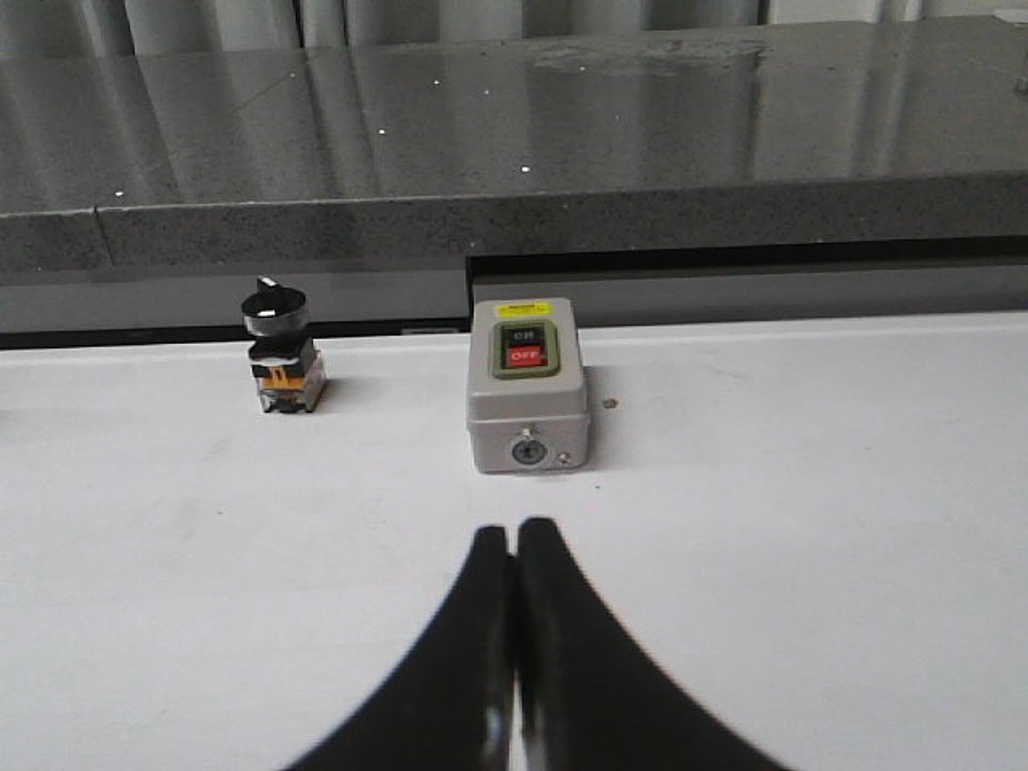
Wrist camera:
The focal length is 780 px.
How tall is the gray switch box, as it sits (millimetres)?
51mm.
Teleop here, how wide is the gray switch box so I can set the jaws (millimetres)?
54mm.
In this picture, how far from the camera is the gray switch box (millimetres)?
358mm.
